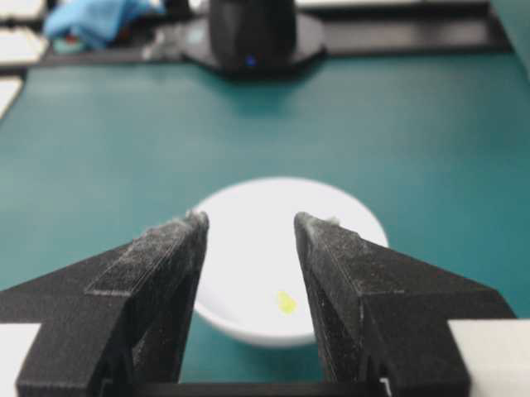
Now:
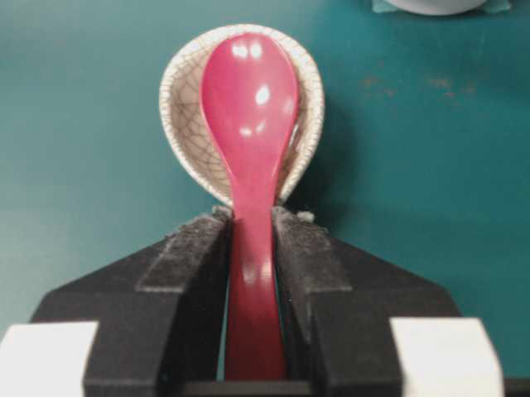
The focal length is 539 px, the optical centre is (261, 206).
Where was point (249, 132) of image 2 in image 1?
out of view
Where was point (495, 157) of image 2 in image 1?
out of view
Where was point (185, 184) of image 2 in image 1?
out of view
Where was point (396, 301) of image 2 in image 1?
on the gripper
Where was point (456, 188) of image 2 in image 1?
out of view
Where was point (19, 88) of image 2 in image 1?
out of view
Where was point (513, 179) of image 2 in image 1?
out of view
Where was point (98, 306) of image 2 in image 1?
on the gripper
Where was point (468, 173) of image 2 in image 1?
out of view
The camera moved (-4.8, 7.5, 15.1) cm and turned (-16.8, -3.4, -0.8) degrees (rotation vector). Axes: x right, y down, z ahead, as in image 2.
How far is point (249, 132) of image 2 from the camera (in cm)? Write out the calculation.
Match in image 1: out of view, so can't triangulate
Estimated depth ≈ 18.7 cm
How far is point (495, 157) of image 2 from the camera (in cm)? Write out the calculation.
Match in image 1: out of view, so can't triangulate
Estimated depth ≈ 21.4 cm
